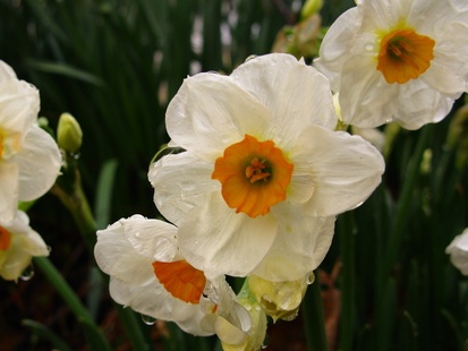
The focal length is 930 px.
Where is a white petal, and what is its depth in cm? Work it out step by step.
Location: (287, 95)
Edges: (247, 61), (333, 128)
Span in the image = √((333 − 247)² + (128 − 61)²) = 109 px
Actual span ≈ 1.9 cm
Depth = focal length × actual span ÷ span in the image = 930 × 1.9 ÷ 109 = 16.2 cm
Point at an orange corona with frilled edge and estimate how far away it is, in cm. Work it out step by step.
Location: (253, 176)
Edges: (245, 136), (263, 214)
Span in the image = √((263 − 245)² + (214 − 136)²) = 80 px
Actual span ≈ 1.4 cm
Depth = focal length × actual span ÷ span in the image = 930 × 1.4 ÷ 80 = 16.3 cm
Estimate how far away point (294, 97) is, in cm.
16.1
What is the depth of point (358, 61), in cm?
18.1
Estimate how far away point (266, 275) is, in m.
0.163
